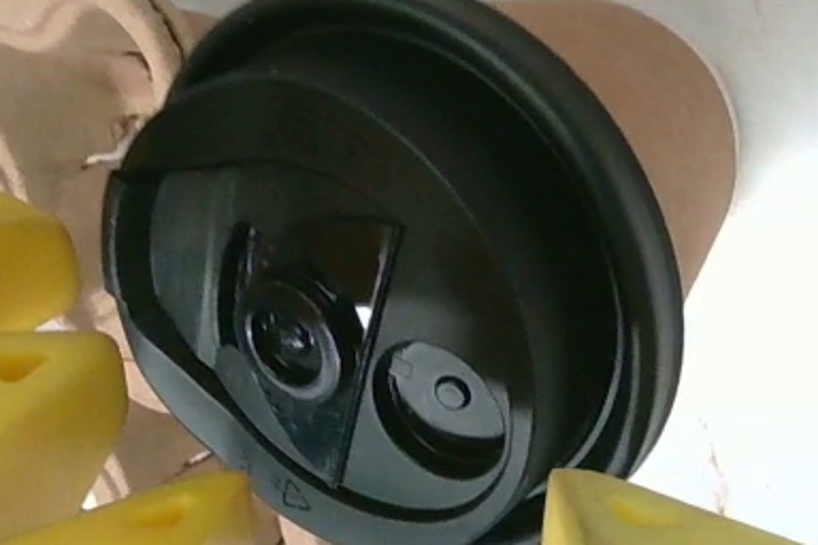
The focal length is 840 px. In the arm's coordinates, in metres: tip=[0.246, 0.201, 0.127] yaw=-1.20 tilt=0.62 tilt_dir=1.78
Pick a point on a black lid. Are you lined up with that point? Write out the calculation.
Black lid: pixel (388, 260)
Where the gripper would land, going straight down: (468, 444)
Error right in the image ≈ -0.010 m
Error up in the image ≈ 0.023 m
Image right, in the arm's axes = (cos(yaw), sin(yaw)) = (cos(-1.20), sin(-1.20)) = (0.362, -0.932)
Image up, in the arm's axes = (-sin(yaw), cos(yaw)) = (0.932, 0.362)
Move = error right · image right + error up · image up = -0.010 · (0.362, -0.932) + 0.023 · (0.932, 0.362) = (0.018, 0.018) m
Target = tip + move = (0.246, 0.201) + (0.018, 0.018) = (0.264, 0.219) m
Distance to move = √(0.018² + 0.018²) = 0.025 m
Lined up (within 0.02 m)? 0.025 ≥ 0.02, so no
